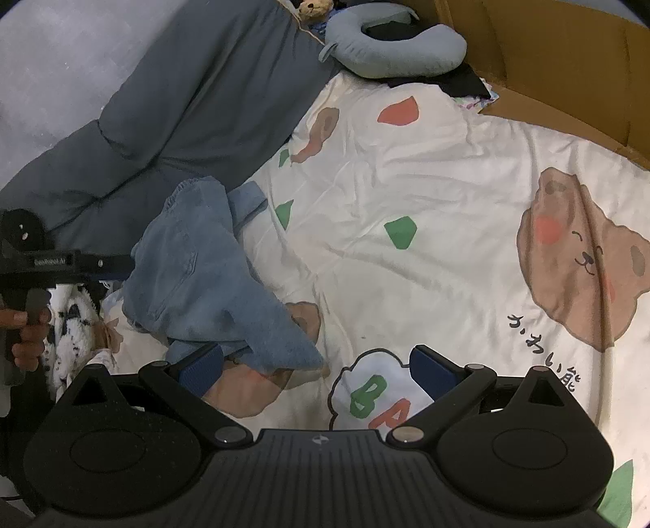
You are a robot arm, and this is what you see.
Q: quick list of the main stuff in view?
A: bear-print sheet, dark grey bedding, denim garment, neck pillow, black gripper, part of a hand
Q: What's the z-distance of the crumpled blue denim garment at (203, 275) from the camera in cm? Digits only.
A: 39
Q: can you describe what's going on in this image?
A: A black two-jaw gripper is held over a bed with a white cartoon bear sheet, a crumpled blue denim garment, dark grey bedding and a U-shaped neck pillow, while a hand holds a dark device at the left edge.
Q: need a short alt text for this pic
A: Gripper over a bear-print bedsheet
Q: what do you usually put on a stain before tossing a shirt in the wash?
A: stain remover or a bit of detergent
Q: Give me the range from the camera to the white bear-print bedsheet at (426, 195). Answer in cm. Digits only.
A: 36
